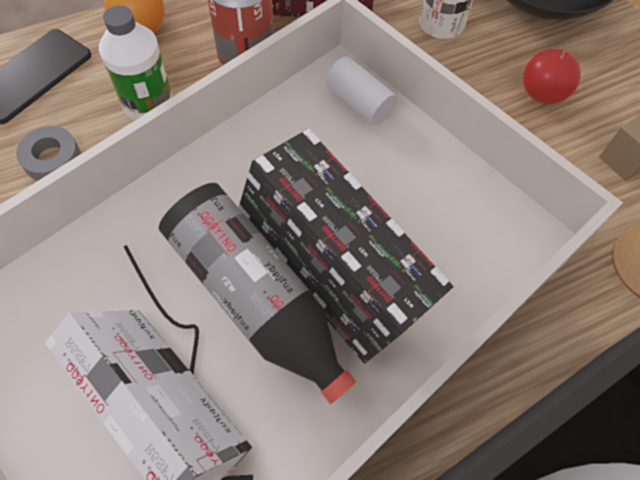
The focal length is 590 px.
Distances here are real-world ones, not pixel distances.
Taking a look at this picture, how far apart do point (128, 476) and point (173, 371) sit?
100 millimetres

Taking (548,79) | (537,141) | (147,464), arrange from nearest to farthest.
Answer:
(147,464) < (537,141) < (548,79)

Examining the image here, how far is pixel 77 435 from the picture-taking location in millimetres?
538

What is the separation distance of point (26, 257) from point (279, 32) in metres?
0.371

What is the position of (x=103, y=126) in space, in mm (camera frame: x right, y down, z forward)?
(-258, -135, 704)

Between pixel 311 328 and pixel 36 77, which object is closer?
pixel 311 328

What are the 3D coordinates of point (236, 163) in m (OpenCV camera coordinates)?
(-0.096, -0.088, 0.681)

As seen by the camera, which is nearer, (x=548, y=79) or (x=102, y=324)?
(x=102, y=324)

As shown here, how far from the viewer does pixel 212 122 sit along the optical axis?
0.694 metres

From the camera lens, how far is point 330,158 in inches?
20.46

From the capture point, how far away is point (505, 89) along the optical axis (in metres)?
0.747

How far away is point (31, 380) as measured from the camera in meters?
0.560

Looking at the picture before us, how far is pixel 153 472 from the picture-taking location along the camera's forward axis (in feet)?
1.472

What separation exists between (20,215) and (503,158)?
510 millimetres

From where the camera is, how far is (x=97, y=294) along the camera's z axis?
1.975 ft

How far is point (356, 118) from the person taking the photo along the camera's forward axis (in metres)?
0.716

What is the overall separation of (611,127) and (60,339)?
2.149ft
